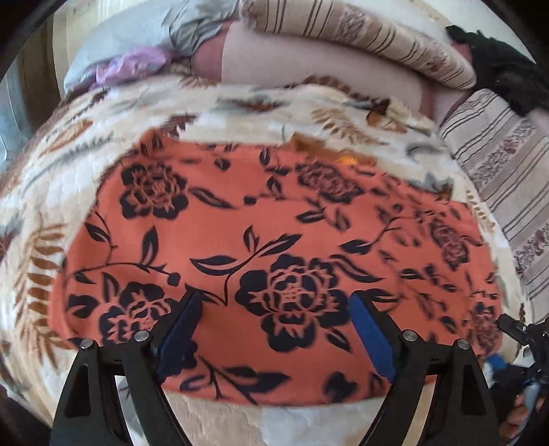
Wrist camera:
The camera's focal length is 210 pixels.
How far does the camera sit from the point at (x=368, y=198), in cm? 20.0 centimeters
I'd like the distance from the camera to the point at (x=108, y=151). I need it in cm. 22.1 centimeters
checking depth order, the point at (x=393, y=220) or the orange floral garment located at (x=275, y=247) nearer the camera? the orange floral garment located at (x=275, y=247)
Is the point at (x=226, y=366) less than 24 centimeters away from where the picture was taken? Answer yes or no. yes
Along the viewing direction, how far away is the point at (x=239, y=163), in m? 0.204 meters
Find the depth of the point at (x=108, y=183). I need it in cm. 14.8 centimeters
